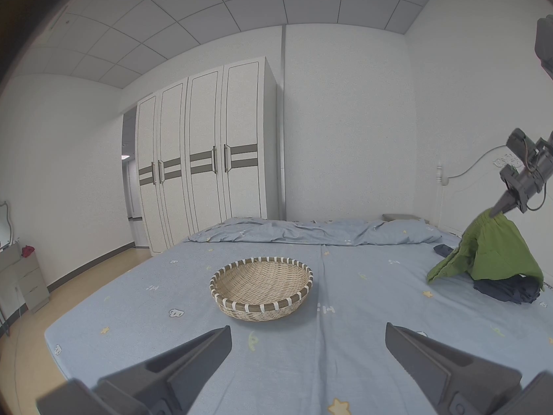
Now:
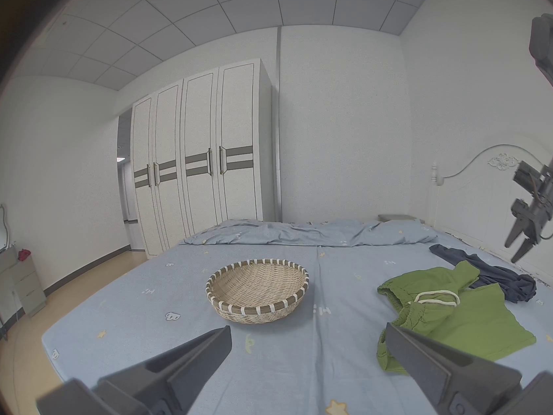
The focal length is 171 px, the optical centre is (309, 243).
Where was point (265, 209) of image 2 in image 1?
[270, 207]
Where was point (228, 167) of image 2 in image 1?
[233, 165]
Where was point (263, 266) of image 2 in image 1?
[267, 264]
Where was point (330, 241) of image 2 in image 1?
[334, 240]
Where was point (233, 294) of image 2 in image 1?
[237, 291]
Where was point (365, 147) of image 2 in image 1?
[369, 146]
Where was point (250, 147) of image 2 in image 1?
[254, 145]
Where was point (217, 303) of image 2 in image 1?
[221, 300]
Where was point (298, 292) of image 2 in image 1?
[302, 290]
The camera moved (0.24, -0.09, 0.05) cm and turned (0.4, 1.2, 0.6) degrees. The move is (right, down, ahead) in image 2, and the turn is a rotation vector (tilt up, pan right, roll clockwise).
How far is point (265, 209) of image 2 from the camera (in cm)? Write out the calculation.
Match in image 1: (270, 207)
Lens distortion: small
With the camera's turn undone = (270, 207) rotated by (-0.4, -1.2, -0.6) degrees = (266, 208)
Parallax in x = 266 - 265 = 1 px, too small to triangulate
Depth by eye ≈ 153.8 cm
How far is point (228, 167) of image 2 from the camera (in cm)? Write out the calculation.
Match in image 1: (233, 165)
Lens distortion: too large to triangulate
Depth by eye ≈ 129.6 cm
